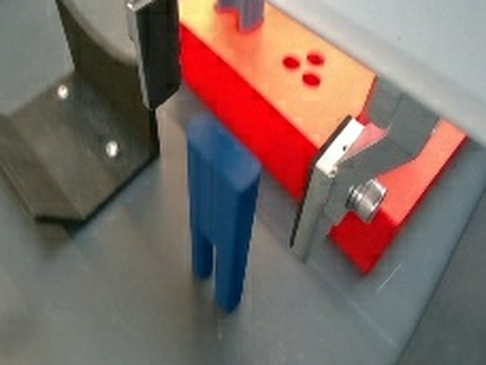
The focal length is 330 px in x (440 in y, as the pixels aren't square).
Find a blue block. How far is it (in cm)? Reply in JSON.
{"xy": [224, 178], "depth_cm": 14.6}
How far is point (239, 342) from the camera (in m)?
0.21
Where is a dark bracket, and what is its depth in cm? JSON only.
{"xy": [77, 144], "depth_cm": 27.9}
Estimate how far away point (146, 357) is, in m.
0.21
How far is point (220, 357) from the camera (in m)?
0.21
